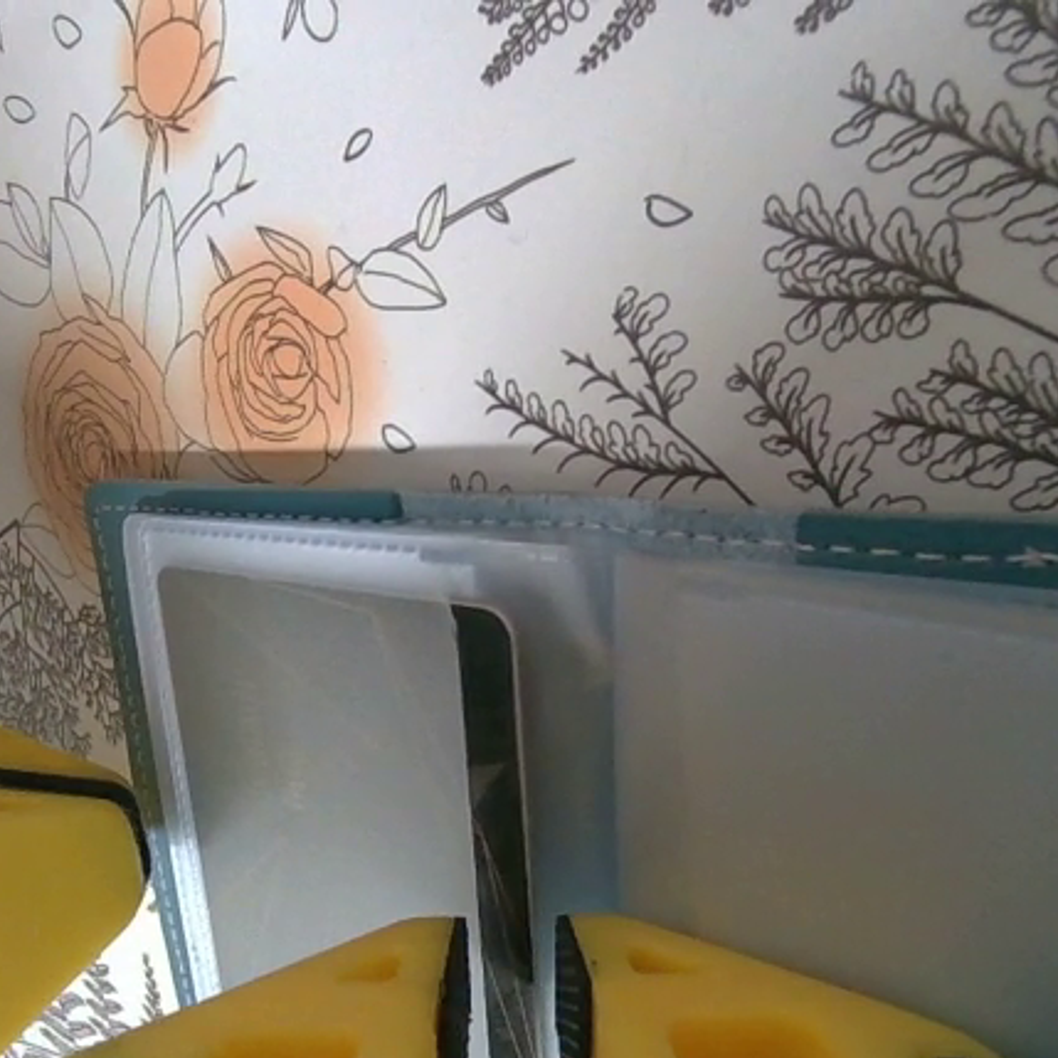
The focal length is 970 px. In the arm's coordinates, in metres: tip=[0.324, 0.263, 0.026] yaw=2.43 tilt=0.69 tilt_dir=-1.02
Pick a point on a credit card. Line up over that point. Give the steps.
Credit card: pixel (489, 743)
Spot straight below the gripper: (525, 949)
Offset right in the image ≈ -0.003 m
Offset up in the image ≈ 0.021 m
Image right, in the arm's axes = (cos(yaw), sin(yaw)) = (cos(2.43), sin(2.43)) = (-0.757, 0.653)
Image up, in the arm's axes = (-sin(yaw), cos(yaw)) = (-0.653, -0.757)
Move = offset right * image right + offset up * image up = -0.003 * (-0.757, 0.653) + 0.021 * (-0.653, -0.757) = (-0.011, -0.018) m
Target = tip + move = (0.324, 0.263) + (-0.011, -0.018) = (0.313, 0.245) m
Distance to move = sqrt((-0.011)^2 + (-0.018)^2) = 0.021 m
Lined up before the move (within 0.02 m)? 0.021 >= 0.02, so no
